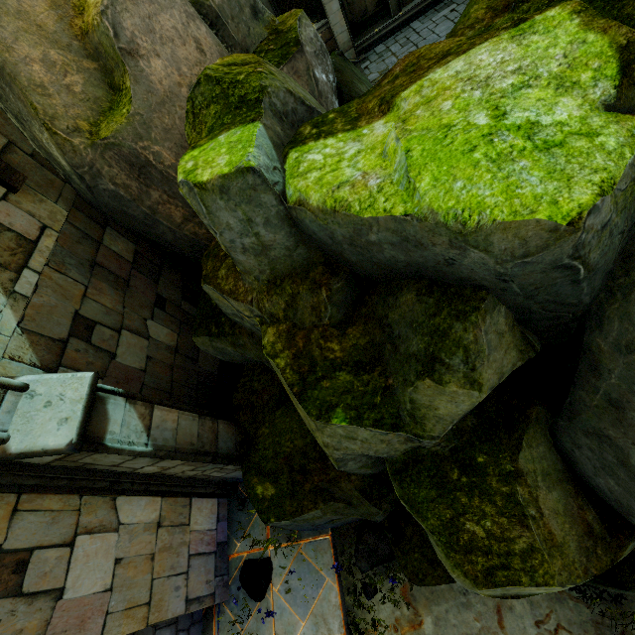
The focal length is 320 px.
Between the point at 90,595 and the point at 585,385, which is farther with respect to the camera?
the point at 90,595

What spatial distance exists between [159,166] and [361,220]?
314cm

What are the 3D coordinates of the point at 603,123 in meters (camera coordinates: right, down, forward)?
(1.70, -1.15, 1.89)

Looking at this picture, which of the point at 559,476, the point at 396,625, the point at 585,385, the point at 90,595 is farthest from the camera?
the point at 396,625

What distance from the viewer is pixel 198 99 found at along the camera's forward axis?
3.20 metres

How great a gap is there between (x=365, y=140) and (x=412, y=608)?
572 cm

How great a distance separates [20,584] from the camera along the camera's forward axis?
321 centimetres

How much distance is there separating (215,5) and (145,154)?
277cm

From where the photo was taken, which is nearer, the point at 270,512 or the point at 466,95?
the point at 466,95

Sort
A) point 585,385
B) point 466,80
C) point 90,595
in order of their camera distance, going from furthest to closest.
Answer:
1. point 90,595
2. point 585,385
3. point 466,80

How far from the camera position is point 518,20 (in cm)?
244

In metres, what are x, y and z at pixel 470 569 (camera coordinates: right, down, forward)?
(1.27, 2.09, 2.63)

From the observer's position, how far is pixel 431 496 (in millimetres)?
2871

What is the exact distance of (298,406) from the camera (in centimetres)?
354

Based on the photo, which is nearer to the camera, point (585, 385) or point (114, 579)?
point (585, 385)

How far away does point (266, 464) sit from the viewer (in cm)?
455

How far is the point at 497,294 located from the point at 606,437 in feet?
4.60

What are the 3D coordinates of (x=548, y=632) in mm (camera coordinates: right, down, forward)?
(2652, 3622, 3650)

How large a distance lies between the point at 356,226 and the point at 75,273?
4.96 metres

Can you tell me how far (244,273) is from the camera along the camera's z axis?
3.53 meters

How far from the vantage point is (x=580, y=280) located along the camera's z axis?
6.44ft

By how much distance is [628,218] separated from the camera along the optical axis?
1979 mm

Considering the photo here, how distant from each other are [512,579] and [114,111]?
6277 mm
